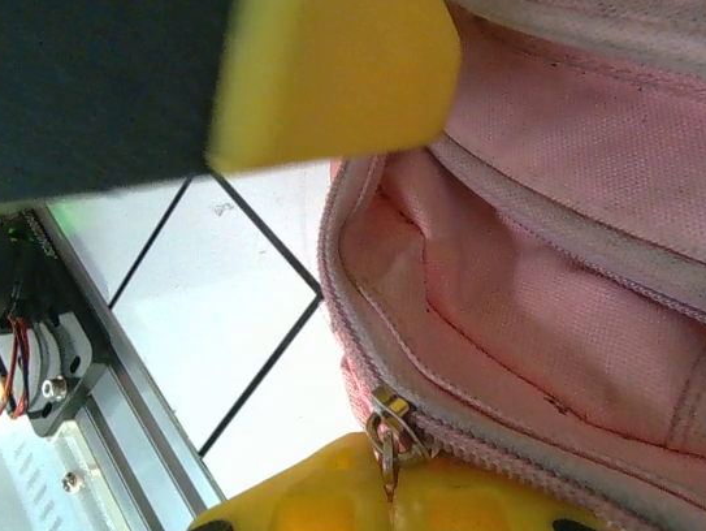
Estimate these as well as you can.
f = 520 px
What is the distance between the camera and pixel column 315, row 491? Answer in mm. No need to be exact. Number only.
71
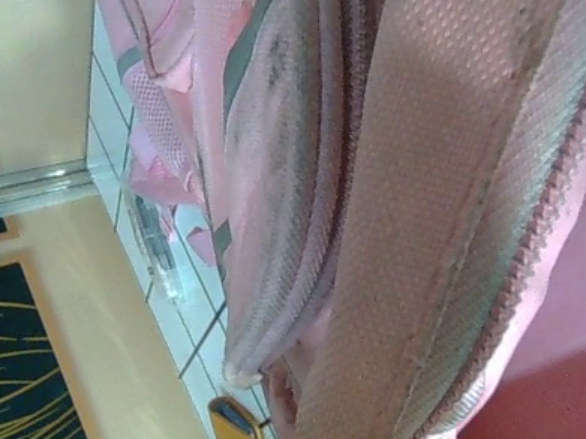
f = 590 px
What is the distance between the camera and pixel column 35, row 144? Answer in mm. No need to be exact. Number only.
763
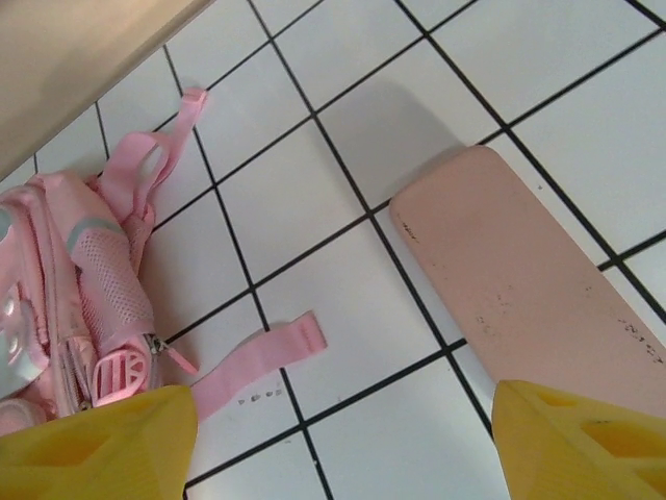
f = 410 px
What is the distance between the camera and pixel column 626, row 357? Answer in mm. No need to be exact. Number only.
173
